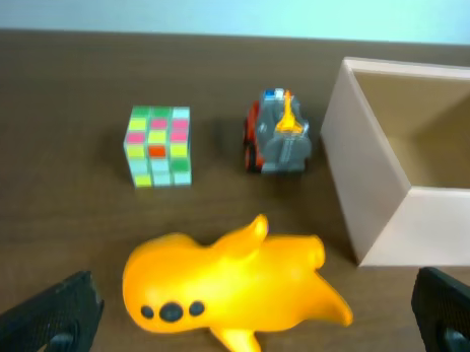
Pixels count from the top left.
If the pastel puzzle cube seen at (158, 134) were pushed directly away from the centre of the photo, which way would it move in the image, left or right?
left
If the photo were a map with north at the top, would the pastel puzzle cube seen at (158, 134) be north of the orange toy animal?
yes
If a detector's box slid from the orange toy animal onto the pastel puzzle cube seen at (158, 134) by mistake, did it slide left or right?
left
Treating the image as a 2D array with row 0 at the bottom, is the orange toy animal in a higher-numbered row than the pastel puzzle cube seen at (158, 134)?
no
